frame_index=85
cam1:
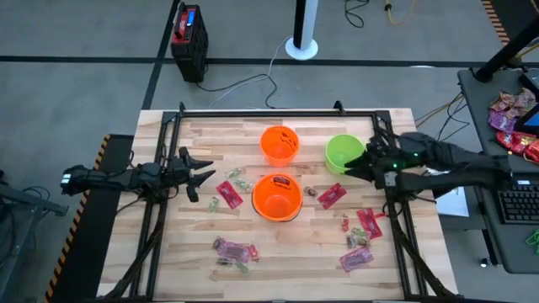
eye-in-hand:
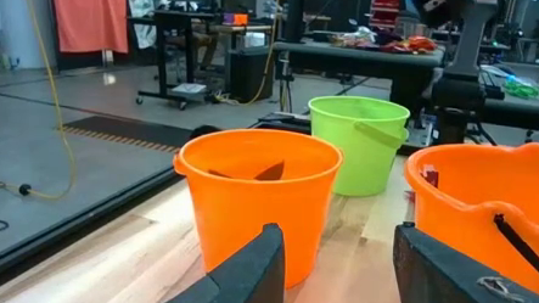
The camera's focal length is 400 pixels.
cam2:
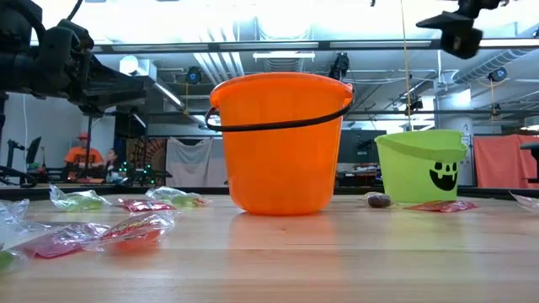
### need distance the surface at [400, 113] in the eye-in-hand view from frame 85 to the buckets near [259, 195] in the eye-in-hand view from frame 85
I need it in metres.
It comes to 0.33 m.

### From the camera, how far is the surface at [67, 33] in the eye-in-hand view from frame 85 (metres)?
Approximately 5.53 m.

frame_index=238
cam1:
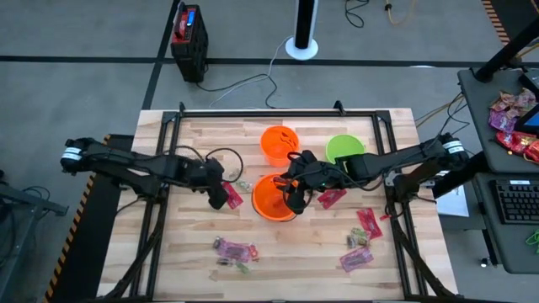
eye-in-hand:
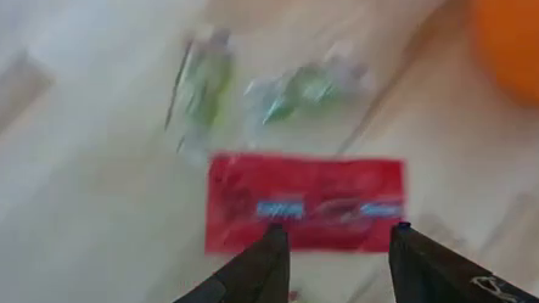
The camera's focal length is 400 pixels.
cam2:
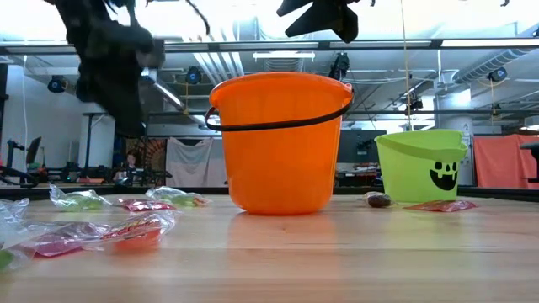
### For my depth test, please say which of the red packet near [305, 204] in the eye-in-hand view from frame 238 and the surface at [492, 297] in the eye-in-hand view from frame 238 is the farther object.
the red packet near [305, 204] in the eye-in-hand view from frame 238

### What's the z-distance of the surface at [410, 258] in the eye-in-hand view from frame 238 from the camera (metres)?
The surface at [410, 258] in the eye-in-hand view from frame 238 sits about 0.08 m away.

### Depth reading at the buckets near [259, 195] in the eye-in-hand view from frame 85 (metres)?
Roughly 0.30 m from the viewpoint.

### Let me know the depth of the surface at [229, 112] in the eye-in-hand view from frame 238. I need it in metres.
0.22 m from the camera.

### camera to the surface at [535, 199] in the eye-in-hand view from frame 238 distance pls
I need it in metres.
I'd estimate 0.22 m.

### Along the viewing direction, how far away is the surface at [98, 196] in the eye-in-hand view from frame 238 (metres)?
0.22 m or so.

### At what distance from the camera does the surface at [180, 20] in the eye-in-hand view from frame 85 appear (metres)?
Its depth is about 4.26 m.

